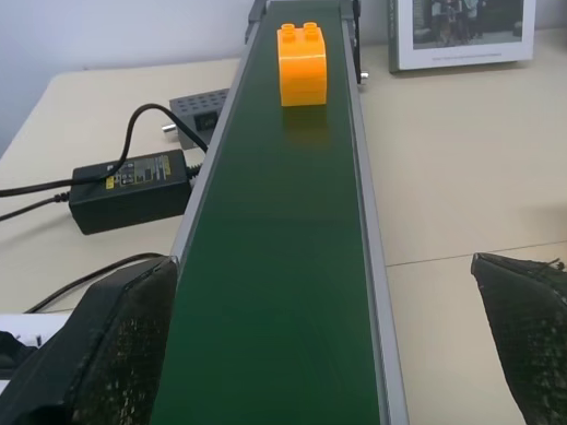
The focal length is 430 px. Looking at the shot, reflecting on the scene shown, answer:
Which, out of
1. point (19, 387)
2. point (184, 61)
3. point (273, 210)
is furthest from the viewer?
point (184, 61)

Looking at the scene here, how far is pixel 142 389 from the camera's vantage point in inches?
2.94

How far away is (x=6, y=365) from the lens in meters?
0.211

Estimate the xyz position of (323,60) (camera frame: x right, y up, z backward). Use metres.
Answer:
(0.027, 0.103, -0.294)

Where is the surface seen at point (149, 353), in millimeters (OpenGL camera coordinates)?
(-25, -26, -79)

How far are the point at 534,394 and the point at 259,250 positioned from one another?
142mm

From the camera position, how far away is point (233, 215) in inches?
8.94

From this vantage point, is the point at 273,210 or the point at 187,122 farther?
the point at 187,122

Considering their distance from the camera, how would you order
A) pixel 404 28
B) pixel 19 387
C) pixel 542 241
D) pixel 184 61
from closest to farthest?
pixel 19 387 < pixel 542 241 < pixel 404 28 < pixel 184 61

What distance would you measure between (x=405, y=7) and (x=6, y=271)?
47.3 cm

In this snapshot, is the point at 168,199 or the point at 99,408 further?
the point at 168,199

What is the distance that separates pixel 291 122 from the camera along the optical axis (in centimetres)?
30.0

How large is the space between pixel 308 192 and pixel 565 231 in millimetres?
203

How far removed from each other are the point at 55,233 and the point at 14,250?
0.103 ft

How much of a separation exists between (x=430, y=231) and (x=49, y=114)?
44.9 cm

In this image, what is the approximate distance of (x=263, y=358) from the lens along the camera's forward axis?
15.8 cm

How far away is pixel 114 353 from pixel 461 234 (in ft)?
0.949

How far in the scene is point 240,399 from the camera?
0.479ft

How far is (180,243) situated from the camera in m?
0.214

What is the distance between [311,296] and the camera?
18.0 cm

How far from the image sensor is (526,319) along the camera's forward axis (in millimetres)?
78

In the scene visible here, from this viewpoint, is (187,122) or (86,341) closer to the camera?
(86,341)

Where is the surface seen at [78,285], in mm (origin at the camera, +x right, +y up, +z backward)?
(-145, -52, -304)
